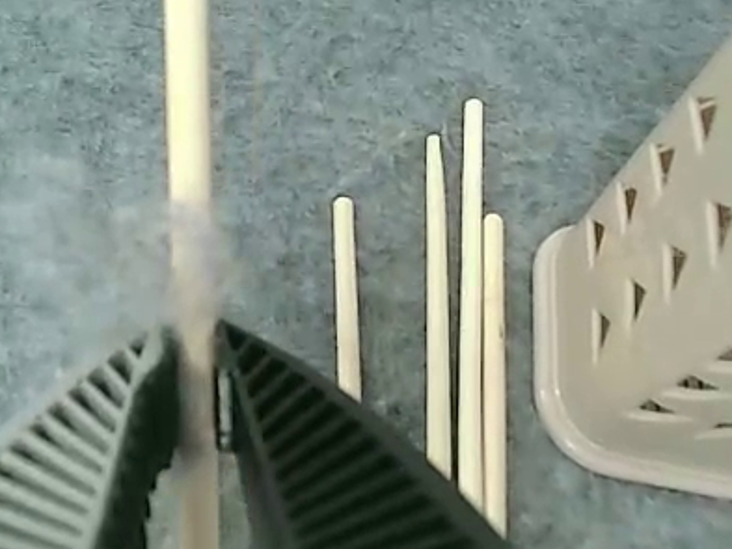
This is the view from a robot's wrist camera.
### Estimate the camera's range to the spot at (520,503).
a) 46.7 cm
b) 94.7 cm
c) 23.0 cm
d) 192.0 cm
c

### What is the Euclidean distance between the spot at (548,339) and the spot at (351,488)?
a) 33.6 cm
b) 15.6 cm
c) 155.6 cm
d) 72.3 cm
b

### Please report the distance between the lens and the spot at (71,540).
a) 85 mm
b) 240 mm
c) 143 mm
a

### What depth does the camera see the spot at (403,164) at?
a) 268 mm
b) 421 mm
a

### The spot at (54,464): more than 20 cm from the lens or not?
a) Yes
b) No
b

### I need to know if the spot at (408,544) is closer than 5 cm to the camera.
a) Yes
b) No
b

